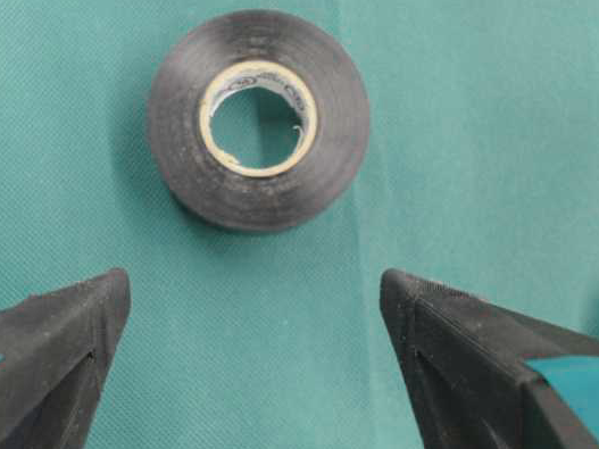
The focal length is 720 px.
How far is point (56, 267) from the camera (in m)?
0.23
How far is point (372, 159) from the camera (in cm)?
24.3
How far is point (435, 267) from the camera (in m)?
0.24
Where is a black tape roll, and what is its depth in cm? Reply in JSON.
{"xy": [273, 51], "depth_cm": 22.5}
